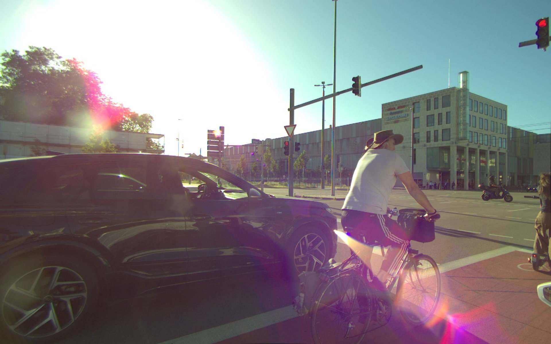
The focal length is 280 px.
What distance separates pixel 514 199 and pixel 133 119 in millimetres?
68225

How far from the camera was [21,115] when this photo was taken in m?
44.0

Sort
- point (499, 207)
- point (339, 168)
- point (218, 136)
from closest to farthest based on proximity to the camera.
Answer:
point (339, 168) → point (499, 207) → point (218, 136)

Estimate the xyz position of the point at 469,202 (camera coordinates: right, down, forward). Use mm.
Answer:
(11089, 1575, 16376)

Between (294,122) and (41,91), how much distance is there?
49.1 m

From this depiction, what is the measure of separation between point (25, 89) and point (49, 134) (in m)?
12.4

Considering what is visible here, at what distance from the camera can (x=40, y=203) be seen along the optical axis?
245 cm

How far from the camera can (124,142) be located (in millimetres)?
44410

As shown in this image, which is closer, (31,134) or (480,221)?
(480,221)

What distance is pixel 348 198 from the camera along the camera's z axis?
2.28m

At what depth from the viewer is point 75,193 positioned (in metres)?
2.64

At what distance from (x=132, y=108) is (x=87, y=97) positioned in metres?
18.5

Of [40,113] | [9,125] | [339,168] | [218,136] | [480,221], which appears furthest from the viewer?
[40,113]

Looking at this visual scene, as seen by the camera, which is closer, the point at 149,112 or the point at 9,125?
the point at 9,125

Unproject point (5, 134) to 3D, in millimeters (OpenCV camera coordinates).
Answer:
(-35505, -5004, 36846)

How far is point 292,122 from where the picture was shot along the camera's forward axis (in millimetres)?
16166

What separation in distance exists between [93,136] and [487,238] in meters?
29.0

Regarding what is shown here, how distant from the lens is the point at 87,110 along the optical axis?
5279 cm

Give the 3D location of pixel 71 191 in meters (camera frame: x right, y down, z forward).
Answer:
(-1.95, 0.16, 2.67)

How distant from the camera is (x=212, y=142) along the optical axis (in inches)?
1295

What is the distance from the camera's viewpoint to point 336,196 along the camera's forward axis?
92.6 inches

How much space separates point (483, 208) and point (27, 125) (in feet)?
166

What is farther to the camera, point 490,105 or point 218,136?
point 490,105
